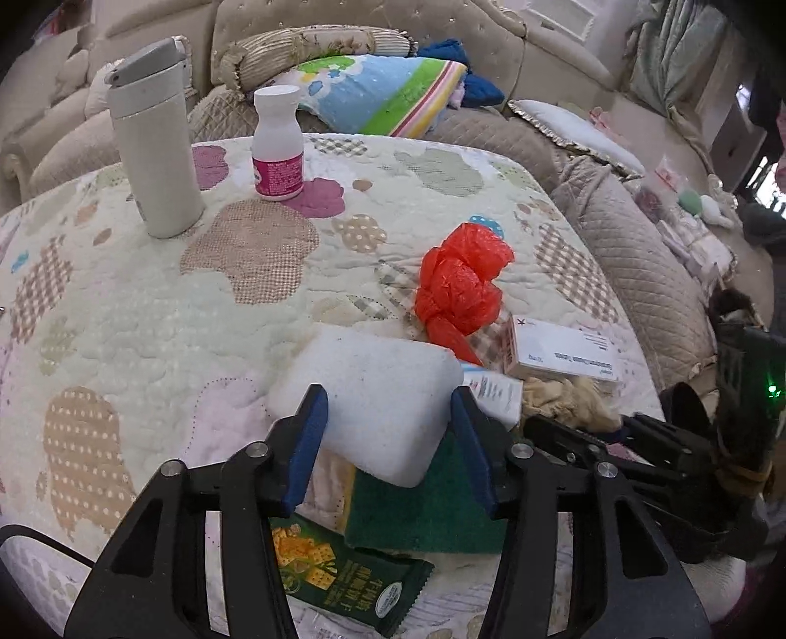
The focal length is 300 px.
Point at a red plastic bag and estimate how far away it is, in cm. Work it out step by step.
Location: (457, 300)
Edges: (420, 276), (501, 301)
Apparent span = √((501 - 420)² + (301 - 276)²) = 85 px
Real span ≈ 5.6 cm
Distance = focal length × real span / apparent span = 300 × 5.6 / 85 = 19.8 cm
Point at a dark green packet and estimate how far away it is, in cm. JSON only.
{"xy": [334, 573], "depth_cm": 10.9}
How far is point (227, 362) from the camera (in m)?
0.17
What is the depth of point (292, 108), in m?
0.20
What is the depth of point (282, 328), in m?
0.19
